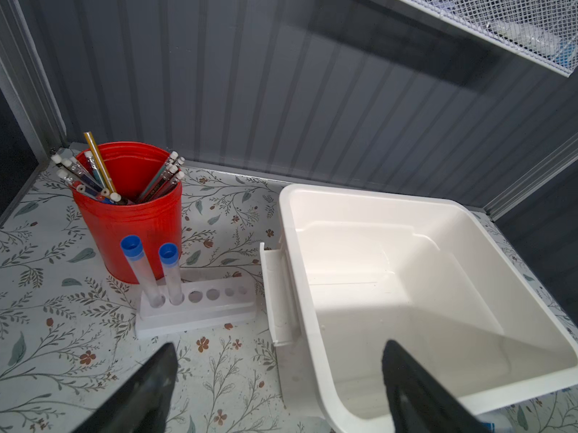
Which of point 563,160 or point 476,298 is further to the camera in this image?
point 563,160

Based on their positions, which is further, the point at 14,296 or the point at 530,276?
the point at 530,276

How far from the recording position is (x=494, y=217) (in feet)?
2.749

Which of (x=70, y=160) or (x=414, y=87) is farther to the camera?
(x=414, y=87)

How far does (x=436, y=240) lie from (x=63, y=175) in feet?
1.706

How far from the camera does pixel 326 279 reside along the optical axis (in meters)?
0.442

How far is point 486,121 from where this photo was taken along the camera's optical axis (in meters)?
0.588

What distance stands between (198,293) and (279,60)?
1.268ft

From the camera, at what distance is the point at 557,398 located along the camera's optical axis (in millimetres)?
449

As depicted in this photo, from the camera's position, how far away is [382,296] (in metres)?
0.460

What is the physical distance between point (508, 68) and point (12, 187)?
36.82 inches

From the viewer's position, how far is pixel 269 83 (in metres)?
0.456

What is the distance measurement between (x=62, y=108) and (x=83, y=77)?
82mm

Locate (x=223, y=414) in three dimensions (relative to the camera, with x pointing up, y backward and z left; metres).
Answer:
(-0.218, -0.282, 0.077)

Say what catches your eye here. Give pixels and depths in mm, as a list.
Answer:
- red cup (130, 221): 247 mm
- white rack (194, 304): 299 mm

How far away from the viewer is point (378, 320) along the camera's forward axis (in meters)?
0.425

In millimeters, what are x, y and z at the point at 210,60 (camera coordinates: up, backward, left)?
(252, -414, 137)

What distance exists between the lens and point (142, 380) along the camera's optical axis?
0.071 m
